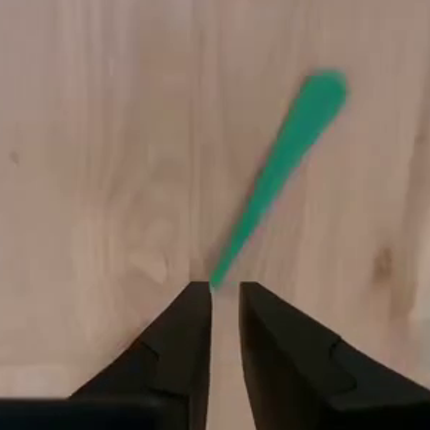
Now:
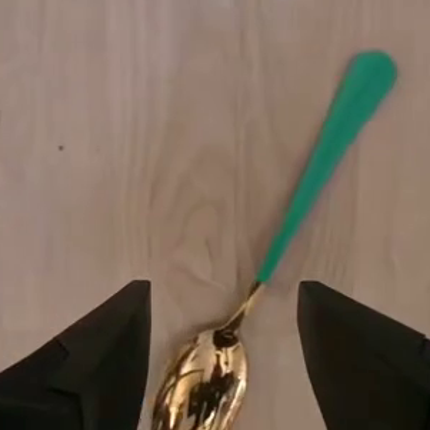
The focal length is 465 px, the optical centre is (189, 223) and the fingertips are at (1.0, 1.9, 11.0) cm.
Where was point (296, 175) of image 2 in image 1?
[249, 185]
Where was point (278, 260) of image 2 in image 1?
[230, 264]
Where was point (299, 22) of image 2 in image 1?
[258, 36]
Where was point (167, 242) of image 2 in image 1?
[124, 248]
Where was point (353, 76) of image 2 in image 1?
[306, 96]
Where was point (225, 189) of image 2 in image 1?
[180, 196]
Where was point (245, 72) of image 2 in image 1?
[202, 82]
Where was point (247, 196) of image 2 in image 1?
[202, 203]
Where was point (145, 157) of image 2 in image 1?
[101, 165]
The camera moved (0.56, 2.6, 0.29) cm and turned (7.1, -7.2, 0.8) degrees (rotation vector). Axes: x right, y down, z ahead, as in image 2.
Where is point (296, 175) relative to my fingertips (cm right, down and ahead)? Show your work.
Same point in image 1: (249, 185)
Lens distortion: small
Corrected for the turn = (249, 185) rotated by (-7.1, 7.2, -0.8) degrees = (309, 241)
Disparity in y = 241 - 175 = 66 px
Pixels from centre = 241 - 223 = 18 px
Depth = (focal length · move down - pixels from centre · move ahead) / disparity = (465 · 2.6 - 18 · 0.29) / 66 = (1209 - 5.22) / 66 = 1203.78 / 66 = 18.2 cm
Right of the camera = (x - centre x) · depth / focal length = (296 - 189) · 18.2 / 465 = 4.2 cm
Down from the camera = (y - centre y) · depth / focal length = (175 - 223) · 18.2 / 465 = -1.9 cm
Offset = (right, down, depth) - fingertips = (4.2, -1.9, 18.2) - (1.0, 1.9, 11.0) = (3.2, -3.8, 7.2) cm
Between the fingers? no
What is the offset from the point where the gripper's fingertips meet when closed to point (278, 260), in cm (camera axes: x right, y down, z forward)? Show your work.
Same point in image 1: (230, 264)
Lens distortion: small
Corrected for the turn = (230, 264) rotated by (-7.1, 7.2, -0.8) degrees = (292, 323)
Disparity in y = 323 - 260 = 63 px
Pixels from centre = 323 - 223 = 100 px
Depth = (focal length · move down - pixels from centre · move ahead) / disparity = (465 · 2.6 - 100 · 0.29) / 63 = (1209 - 29) / 63 = 1180 / 63 = 18.7 cm
Right of the camera = (x - centre x) · depth / focal length = (278 - 189) · 18.7 / 465 = 3.6 cm
Down from the camera = (y - centre y) · depth / focal length = (260 - 223) · 18.7 / 465 = 1.5 cm
Offset = (right, down, depth) - fingertips = (3.6, 1.5, 18.7) - (1.0, 1.9, 11.0) = (2.6, -0.4, 7.7) cm
Between the fingers? no
